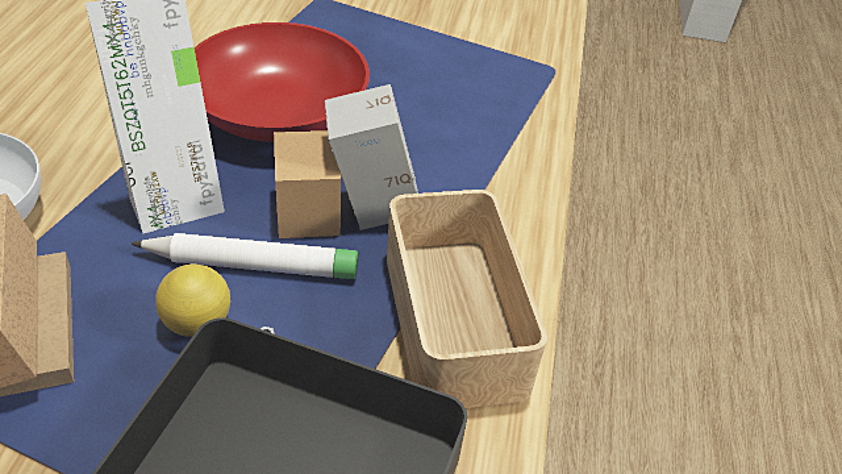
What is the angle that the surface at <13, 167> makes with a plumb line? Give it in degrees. 37
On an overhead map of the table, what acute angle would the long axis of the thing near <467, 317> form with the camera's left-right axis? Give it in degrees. 80
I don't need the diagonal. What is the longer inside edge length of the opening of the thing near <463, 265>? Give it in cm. 12.5
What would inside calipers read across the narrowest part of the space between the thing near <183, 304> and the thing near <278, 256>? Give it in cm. 2.3
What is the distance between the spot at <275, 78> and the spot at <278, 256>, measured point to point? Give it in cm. 21.8
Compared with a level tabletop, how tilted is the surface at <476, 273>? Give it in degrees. 0
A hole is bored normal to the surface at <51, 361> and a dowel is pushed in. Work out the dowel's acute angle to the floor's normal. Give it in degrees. 0
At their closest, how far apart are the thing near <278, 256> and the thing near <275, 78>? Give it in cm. 9.2
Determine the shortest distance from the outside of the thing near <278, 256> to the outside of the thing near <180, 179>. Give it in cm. 1.9
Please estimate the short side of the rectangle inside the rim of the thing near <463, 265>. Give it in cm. 6.4
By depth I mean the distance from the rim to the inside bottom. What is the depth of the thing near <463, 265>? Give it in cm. 4.6
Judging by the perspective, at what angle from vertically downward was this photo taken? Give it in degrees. 46
